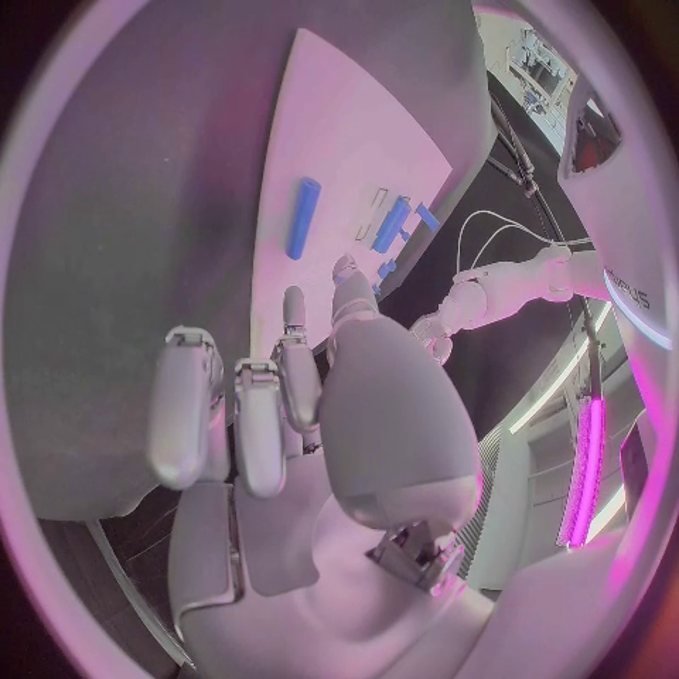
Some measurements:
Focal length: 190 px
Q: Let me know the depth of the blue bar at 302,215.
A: approx. 11.6cm
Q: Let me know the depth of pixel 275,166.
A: approx. 8.9cm
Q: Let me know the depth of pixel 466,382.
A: approx. 100.5cm
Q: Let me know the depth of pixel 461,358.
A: approx. 97.5cm
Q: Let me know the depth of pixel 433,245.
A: approx. 70.5cm
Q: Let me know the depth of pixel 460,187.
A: approx. 43.4cm
